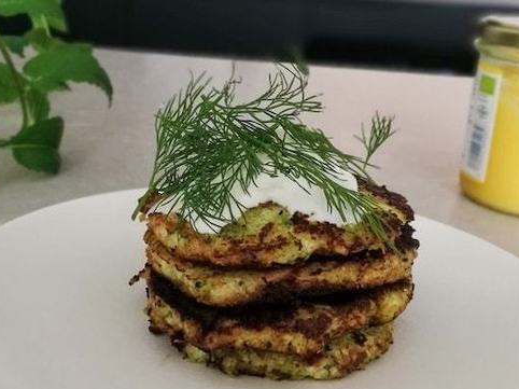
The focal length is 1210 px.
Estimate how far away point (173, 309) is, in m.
0.39
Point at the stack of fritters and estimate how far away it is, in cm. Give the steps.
Pixel: (280, 290)
Edge pixels: (146, 292), (411, 286)
Span in the image = sqrt((411 - 146)**2 + (292 - 286)**2) = 265 px
Real span ~ 8.5 cm
Depth = focal length * real span / span in the image = 1210 * 8.5 / 265 = 38.8 cm
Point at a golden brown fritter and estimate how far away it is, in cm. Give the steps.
Pixel: (277, 234)
Edge pixels: (156, 240), (412, 217)
Span in the image = sqrt((412 - 156)**2 + (240 - 217)**2) = 257 px
Real span ~ 8.2 cm
Depth = focal length * real span / span in the image = 1210 * 8.2 / 257 = 38.6 cm
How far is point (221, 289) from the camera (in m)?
0.38
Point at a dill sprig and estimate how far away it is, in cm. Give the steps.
Pixel: (250, 150)
Edge pixels: (157, 146), (370, 156)
Span in the image = sqrt((370 - 157)**2 + (156 - 146)**2) = 213 px
Real span ~ 7.3 cm
Depth = focal length * real span / span in the image = 1210 * 7.3 / 213 = 41.5 cm
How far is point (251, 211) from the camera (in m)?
0.39
